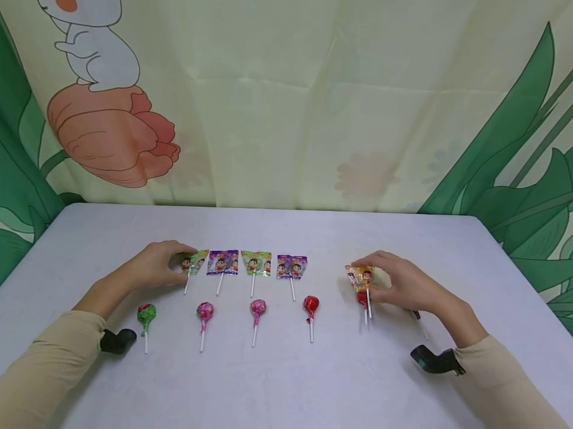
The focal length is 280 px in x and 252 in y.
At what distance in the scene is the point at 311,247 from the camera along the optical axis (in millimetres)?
601

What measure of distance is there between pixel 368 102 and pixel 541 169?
1.428 feet

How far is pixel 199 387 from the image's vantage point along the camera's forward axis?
1.293 feet

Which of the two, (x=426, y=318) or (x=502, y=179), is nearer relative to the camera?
(x=426, y=318)

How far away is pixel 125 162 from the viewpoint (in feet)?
1.877

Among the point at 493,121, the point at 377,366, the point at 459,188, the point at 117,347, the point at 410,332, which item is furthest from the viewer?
the point at 459,188

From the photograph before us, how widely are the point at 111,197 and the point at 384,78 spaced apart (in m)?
0.630

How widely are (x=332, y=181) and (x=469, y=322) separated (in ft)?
1.288

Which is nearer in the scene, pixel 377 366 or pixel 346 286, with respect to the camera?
pixel 377 366

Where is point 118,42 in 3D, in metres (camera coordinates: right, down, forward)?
(-0.260, -0.294, 0.434)

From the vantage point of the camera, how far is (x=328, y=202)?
694 millimetres

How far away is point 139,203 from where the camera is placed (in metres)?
0.671

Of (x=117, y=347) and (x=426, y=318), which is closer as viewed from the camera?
(x=117, y=347)

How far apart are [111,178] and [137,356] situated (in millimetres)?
394

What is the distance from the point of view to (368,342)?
45.7 centimetres

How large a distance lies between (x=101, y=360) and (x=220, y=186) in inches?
15.44

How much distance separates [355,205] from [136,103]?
528 mm

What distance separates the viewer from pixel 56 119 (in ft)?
1.583

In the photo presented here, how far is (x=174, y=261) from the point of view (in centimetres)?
54.2

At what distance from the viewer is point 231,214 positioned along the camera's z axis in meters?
0.666

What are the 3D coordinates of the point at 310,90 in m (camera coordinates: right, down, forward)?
(0.042, -0.237, 0.480)

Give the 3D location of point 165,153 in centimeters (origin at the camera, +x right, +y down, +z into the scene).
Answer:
(-25.3, -14.2, 58.4)

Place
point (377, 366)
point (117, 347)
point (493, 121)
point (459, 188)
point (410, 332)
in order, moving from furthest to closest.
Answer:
1. point (459, 188)
2. point (493, 121)
3. point (410, 332)
4. point (377, 366)
5. point (117, 347)
